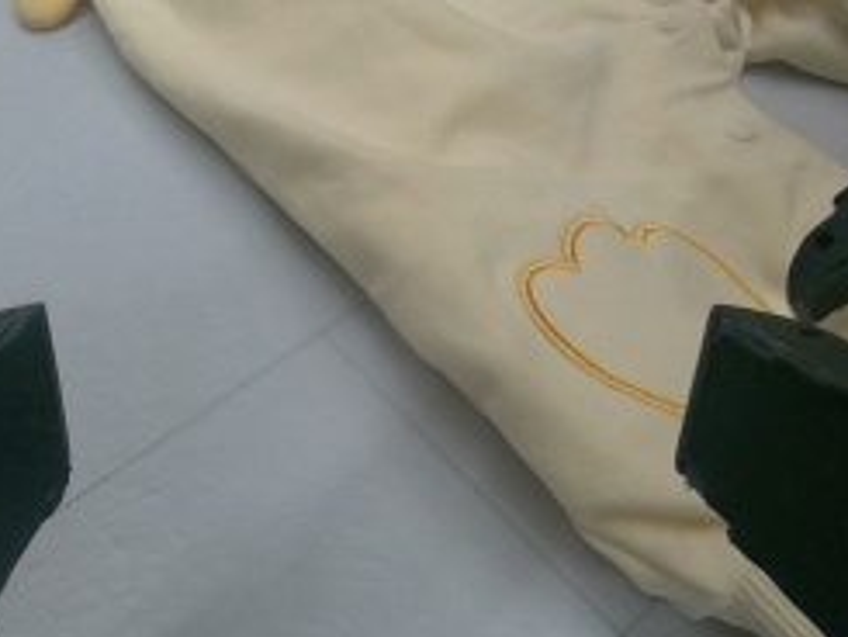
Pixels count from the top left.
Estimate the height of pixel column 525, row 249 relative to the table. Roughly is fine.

It's 27 mm up.

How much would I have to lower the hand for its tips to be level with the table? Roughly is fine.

I'd estimate 57 mm.

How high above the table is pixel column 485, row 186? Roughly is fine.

Its height is 26 mm.

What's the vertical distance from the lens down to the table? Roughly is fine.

It's 150 mm up.

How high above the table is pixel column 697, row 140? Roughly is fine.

Its height is 19 mm.

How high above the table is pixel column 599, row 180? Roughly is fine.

It's 16 mm up.

